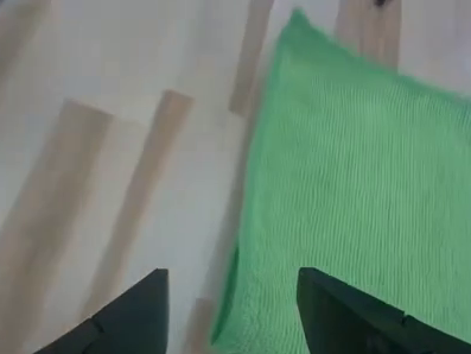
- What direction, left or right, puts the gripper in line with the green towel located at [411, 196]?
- Looks like right.
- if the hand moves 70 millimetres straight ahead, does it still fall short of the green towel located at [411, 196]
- yep
